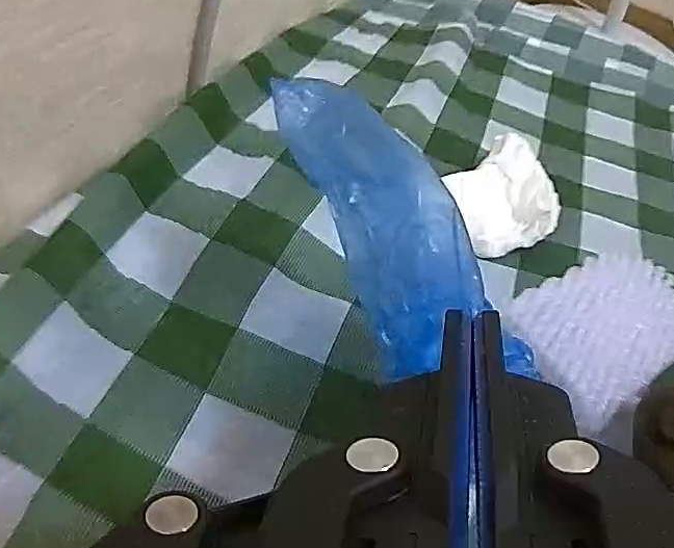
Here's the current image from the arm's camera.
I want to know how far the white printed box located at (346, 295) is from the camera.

This image doesn't seem to have a white printed box in it.

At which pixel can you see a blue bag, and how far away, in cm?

(391, 219), 14.6 cm

